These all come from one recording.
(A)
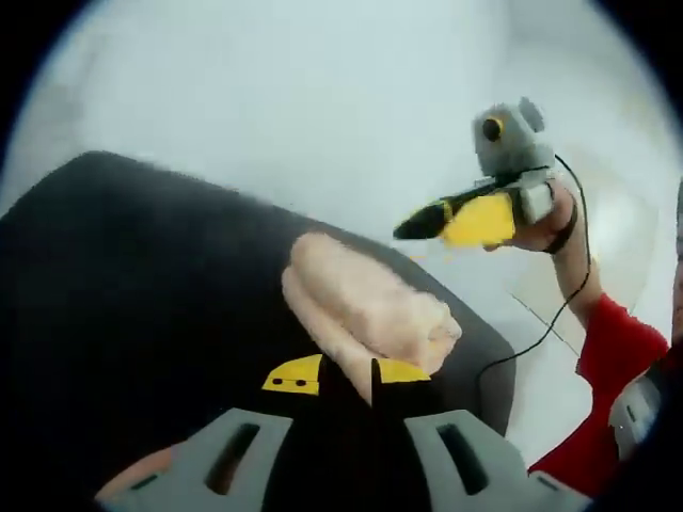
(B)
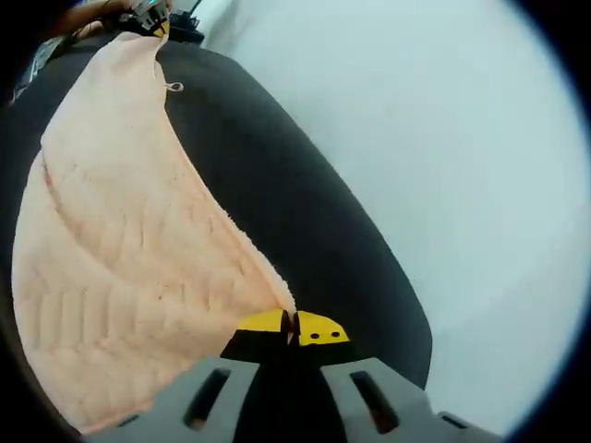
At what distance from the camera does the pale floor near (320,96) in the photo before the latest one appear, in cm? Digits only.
45.6
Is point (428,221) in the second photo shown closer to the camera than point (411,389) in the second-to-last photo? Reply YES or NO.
NO
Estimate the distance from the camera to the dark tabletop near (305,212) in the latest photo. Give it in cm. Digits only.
25.3
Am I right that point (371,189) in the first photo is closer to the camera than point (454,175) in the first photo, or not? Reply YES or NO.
YES
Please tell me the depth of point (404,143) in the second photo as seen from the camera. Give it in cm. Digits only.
33.6
